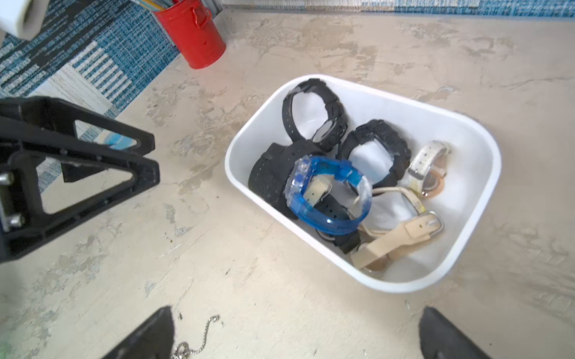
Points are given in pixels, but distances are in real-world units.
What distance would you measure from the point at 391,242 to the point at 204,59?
0.513 meters

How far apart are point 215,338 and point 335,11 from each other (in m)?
0.557

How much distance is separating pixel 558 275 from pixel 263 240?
0.269 metres

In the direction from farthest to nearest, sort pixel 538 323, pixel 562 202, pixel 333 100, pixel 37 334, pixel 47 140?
pixel 37 334, pixel 333 100, pixel 562 202, pixel 538 323, pixel 47 140

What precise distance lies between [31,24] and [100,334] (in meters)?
0.307

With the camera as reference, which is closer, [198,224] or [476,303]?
[476,303]

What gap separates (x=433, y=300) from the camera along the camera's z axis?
8.62 inches

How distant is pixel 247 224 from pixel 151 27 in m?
0.593

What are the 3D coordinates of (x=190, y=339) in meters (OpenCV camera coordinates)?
(-0.102, 0.158, 0.274)

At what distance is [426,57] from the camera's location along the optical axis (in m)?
0.368

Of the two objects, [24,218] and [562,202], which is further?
[562,202]

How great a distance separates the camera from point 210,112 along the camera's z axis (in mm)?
471

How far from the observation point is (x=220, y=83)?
0.510 meters

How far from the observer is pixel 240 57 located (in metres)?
0.536

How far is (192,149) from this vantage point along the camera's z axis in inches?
17.09

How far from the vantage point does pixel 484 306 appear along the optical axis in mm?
205

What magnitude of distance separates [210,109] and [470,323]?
1.503ft

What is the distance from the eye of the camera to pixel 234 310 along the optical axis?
0.899 ft

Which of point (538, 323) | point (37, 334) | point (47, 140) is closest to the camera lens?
point (47, 140)

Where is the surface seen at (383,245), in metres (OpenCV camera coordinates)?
(0.085, 0.054, 0.222)

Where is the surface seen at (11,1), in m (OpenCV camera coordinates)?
(-0.151, -0.091, 0.146)

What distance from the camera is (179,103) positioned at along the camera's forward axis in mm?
521
